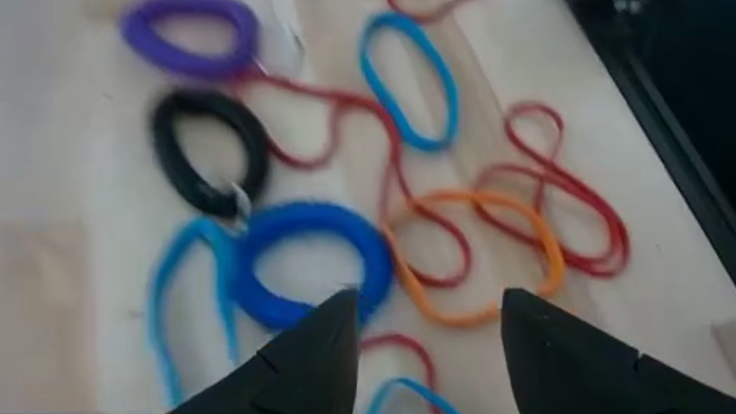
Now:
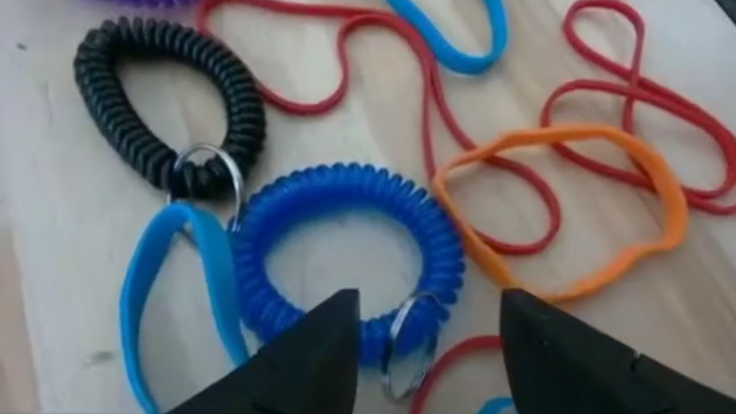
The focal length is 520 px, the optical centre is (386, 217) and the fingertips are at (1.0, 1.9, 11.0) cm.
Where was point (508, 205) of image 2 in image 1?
[433, 247]
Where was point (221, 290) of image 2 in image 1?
[221, 278]
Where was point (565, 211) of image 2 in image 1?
[476, 258]
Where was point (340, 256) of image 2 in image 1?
[305, 267]
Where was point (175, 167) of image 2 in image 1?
[206, 192]
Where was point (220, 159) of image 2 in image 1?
[236, 190]
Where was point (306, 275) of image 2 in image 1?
[281, 277]
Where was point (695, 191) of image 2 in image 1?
[579, 255]
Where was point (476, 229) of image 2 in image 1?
[407, 261]
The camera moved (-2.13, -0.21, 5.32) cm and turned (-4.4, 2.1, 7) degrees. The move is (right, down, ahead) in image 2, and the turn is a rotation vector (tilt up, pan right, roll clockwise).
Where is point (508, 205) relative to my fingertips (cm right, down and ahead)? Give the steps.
Match in image 1: (433, 247)
Lens distortion: small
Without the rotation = (433, 247) rotated by (4.4, -2.1, -7) degrees = (415, 202)
Shift in x = 415 - 508 = -93 px
Pixels from centre = 415 - 386 = 29 px
Depth = (focal length × move right - pixels from centre × move ahead) / shift = (520 × (-2.13) - 29 × 5.32) / (-93) = (-1107.6 - 154.28) / (-93) = -1261.88 / (-93) = 13.6 cm
Right of the camera = (x - centre x) × depth / focal length = (508 - 386) × 13.6 / 520 = 3.2 cm
Down from the camera = (y - centre y) × depth / focal length = (205 - 217) × 13.6 / 520 = -0.3 cm
Offset = (right, down, depth) - fingertips = (3.2, -0.3, 13.6) - (1.0, 1.9, 11.0) = (2.2, -2.2, 2.6) cm
Between the fingers? no
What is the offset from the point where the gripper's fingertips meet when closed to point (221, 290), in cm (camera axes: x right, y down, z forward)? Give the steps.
Match in image 1: (221, 278)
Lens distortion: small
Without the rotation = (221, 278) rotated by (4.4, -2.1, -7) degrees = (207, 259)
Shift in y = 259 - 290 = -31 px
Pixels from centre = 259 - 217 = 42 px
Depth = (focal length × move down - pixels from centre × move ahead) / shift = (520 × (-0.21) - 42 × 5.32) / (-31) = (-109.2 - 223.44) / (-31) = -332.64 / (-31) = 10.7 cm
Right of the camera = (x - centre x) × depth / focal length = (221 - 386) × 10.7 / 520 = -3.4 cm
Down from the camera = (y - centre y) × depth / focal length = (290 - 217) × 10.7 / 520 = 1.5 cm
Offset = (right, down, depth) - fingertips = (-3.4, 1.5, 10.7) - (1.0, 1.9, 11.0) = (-4.4, -0.4, -0.3) cm
Between the fingers? maybe
